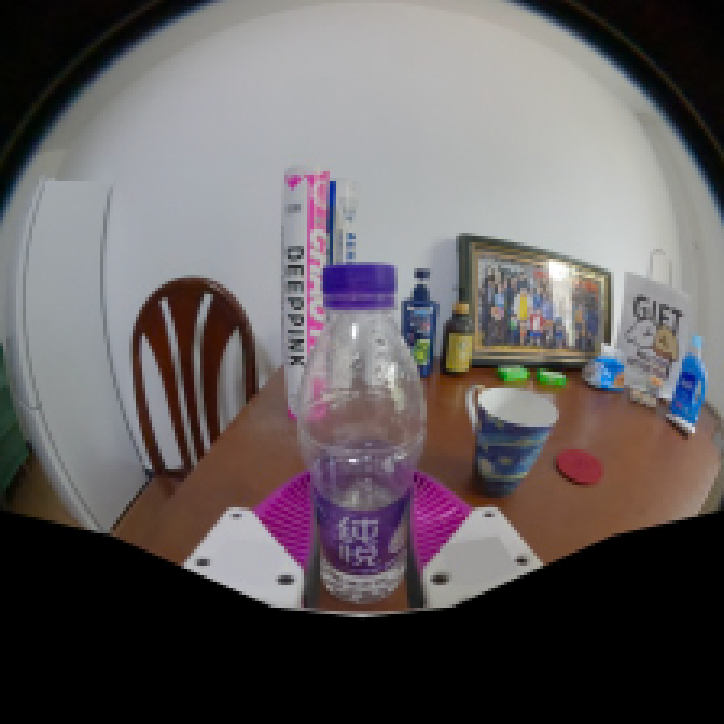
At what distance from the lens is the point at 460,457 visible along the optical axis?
0.351 m

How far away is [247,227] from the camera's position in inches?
26.71

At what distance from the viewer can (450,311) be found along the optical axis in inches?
29.66

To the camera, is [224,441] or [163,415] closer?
[224,441]

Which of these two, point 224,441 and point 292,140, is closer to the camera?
point 224,441

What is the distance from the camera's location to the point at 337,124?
588mm

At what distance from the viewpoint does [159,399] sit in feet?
2.649

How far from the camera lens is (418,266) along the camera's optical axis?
720 millimetres

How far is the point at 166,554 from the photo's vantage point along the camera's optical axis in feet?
0.527

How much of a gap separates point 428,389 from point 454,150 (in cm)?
67.7

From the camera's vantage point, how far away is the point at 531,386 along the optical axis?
0.589 metres

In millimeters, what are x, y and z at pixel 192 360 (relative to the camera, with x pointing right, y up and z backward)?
(-455, 0, -651)

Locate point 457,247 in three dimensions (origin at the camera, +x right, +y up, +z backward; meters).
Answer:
(0.256, 0.310, -0.701)

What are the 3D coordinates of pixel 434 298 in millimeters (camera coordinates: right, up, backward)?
(194, 168, -744)

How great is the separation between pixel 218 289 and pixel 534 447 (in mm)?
708

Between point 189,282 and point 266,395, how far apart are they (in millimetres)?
382

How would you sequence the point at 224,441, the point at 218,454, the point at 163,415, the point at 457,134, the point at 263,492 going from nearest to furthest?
the point at 263,492 < the point at 218,454 < the point at 224,441 < the point at 457,134 < the point at 163,415

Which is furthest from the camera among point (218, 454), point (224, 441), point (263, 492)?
point (224, 441)

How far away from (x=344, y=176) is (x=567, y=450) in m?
0.799

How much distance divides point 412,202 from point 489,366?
19.36 inches

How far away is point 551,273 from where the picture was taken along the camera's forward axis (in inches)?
26.35

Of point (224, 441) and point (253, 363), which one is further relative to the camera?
point (253, 363)

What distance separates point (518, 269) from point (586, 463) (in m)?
0.563
